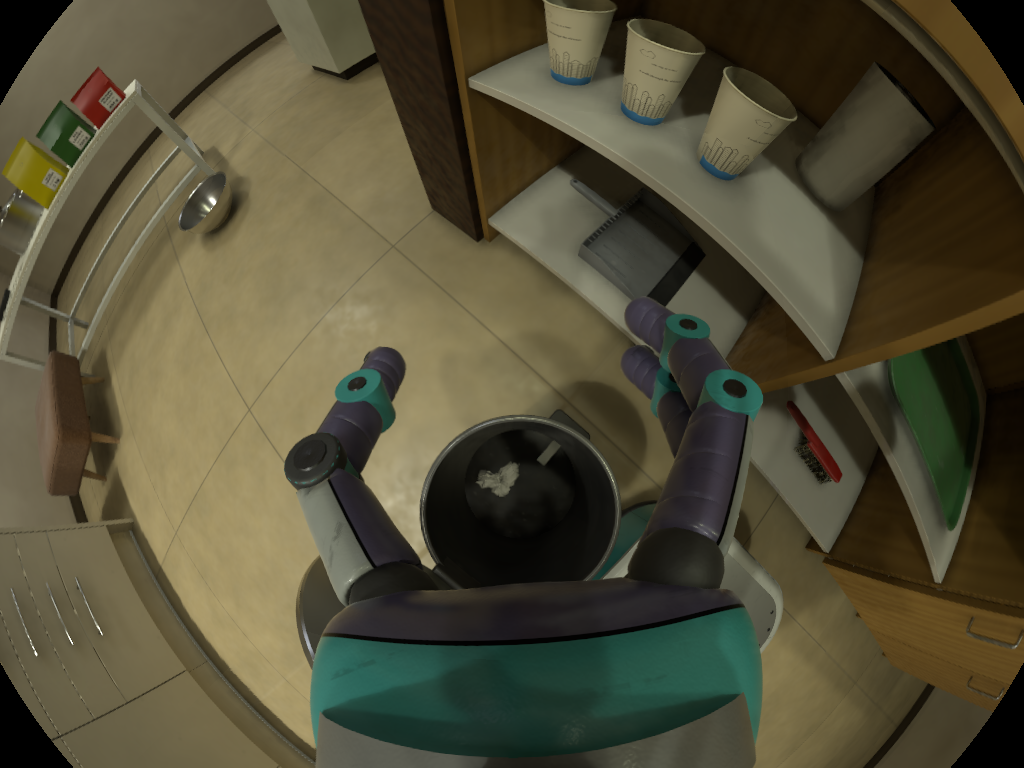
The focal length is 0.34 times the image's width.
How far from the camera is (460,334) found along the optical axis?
31.39 inches

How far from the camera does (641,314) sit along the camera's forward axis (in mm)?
101

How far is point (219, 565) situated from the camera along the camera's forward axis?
70.4 centimetres

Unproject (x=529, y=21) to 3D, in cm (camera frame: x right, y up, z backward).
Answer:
(2.6, 54.1, -32.3)

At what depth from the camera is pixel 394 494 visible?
740mm

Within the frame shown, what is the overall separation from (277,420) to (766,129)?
1.089 meters

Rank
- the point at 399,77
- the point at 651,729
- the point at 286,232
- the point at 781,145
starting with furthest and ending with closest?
the point at 286,232, the point at 399,77, the point at 781,145, the point at 651,729

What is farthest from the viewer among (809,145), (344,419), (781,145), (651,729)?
(781,145)

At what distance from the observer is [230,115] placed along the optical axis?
1050 mm

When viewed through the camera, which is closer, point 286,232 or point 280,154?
point 286,232

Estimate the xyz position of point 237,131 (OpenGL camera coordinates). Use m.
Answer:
(-1.328, 1.222, -1.008)

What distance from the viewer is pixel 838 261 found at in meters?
0.309

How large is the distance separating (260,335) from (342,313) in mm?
284

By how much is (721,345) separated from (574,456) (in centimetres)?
41.5

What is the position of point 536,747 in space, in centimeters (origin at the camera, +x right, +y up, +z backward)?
(0.2, -3.4, -2.0)

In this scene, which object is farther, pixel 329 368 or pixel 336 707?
pixel 329 368

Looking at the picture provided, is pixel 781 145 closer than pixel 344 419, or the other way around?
pixel 344 419

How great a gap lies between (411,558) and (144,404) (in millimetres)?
1541

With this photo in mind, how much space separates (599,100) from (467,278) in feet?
1.753

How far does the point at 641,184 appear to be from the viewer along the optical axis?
75.1cm

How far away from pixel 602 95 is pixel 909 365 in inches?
23.64

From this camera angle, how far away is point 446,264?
2.718 ft

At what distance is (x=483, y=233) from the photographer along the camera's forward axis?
820 millimetres
